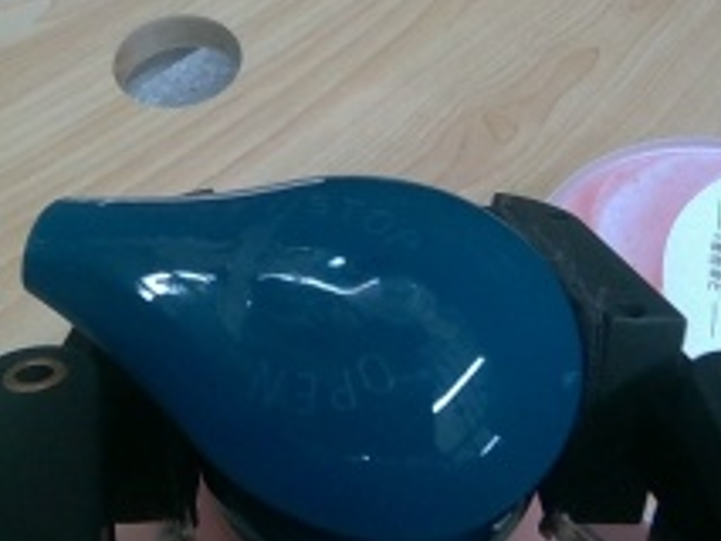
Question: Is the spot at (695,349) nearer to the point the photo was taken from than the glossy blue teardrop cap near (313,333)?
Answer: No

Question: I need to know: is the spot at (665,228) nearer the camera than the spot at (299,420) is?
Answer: No

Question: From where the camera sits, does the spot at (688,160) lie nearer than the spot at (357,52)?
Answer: Yes

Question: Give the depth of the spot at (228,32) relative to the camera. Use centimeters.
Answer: 29 centimetres

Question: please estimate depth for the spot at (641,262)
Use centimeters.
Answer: 16 centimetres

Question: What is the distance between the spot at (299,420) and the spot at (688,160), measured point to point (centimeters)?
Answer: 14 centimetres

